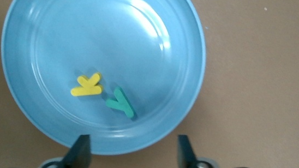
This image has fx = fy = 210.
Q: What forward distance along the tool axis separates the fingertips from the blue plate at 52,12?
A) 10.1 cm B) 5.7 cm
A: B)
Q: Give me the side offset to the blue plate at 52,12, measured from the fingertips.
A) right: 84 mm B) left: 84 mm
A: B)
